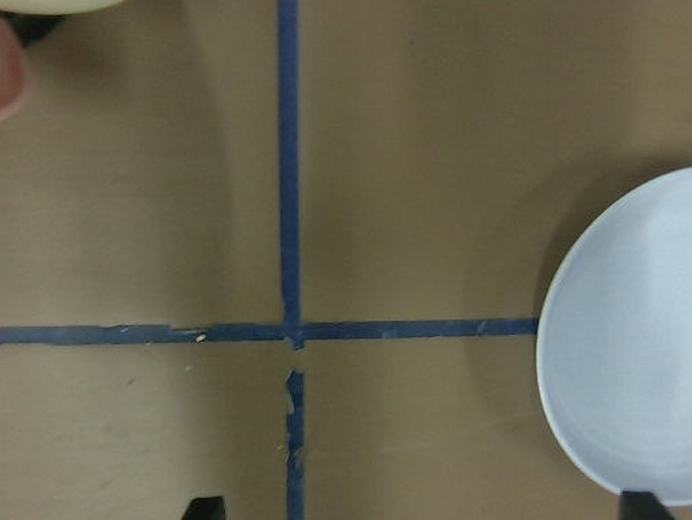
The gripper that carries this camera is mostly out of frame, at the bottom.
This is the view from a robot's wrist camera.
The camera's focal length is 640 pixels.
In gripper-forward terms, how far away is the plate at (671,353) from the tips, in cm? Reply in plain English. Along the tool axis, the plate at (671,353) sits beyond the tool tip by 23.0 centimeters.
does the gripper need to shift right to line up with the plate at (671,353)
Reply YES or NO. YES.
